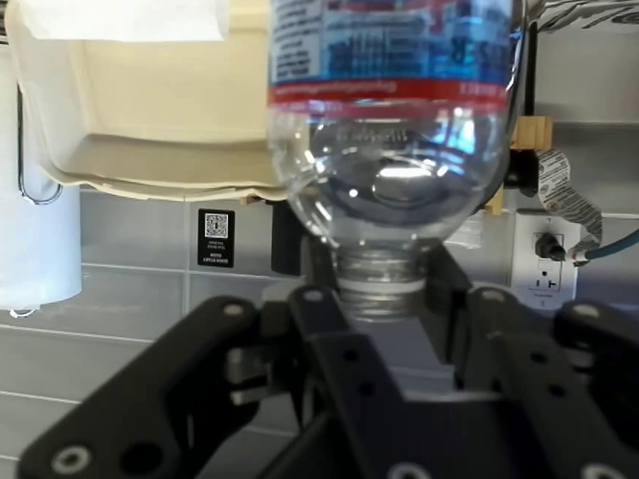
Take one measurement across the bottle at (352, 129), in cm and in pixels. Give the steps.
Physical span ≈ 6.0 cm
Edges: (269, 127), (505, 135)
Span in the image = √((505 - 269)² + (135 - 127)²) = 236 px
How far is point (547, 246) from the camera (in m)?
0.607
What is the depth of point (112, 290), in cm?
74.9
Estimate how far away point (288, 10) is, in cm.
13.7
